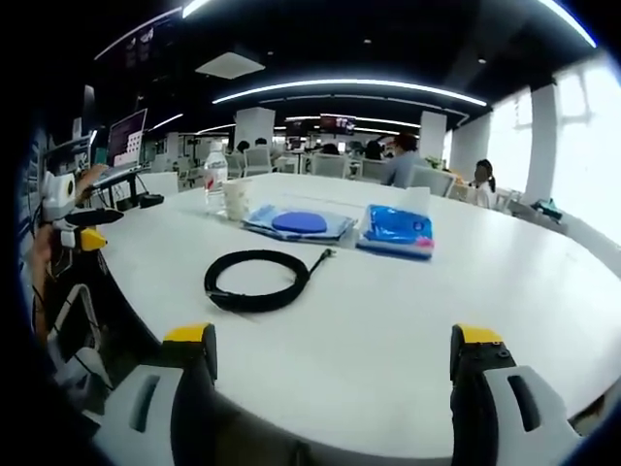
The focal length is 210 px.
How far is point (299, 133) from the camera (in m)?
3.653
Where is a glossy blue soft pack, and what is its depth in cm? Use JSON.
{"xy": [396, 228], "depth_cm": 33.6}
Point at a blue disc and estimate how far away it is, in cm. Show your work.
Position in the image: (299, 222)
Opposite edges: (272, 222), (325, 222)
Size in pixels = 325 - 272 = 53 px
Physical size ≈ 10.5 cm
Distance = focal length · physical size / size in pixels = 210 · 10.5 / 53 = 41.6 cm
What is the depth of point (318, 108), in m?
5.191
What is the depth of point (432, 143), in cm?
497.2
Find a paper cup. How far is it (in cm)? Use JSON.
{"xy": [236, 200], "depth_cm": 40.7}
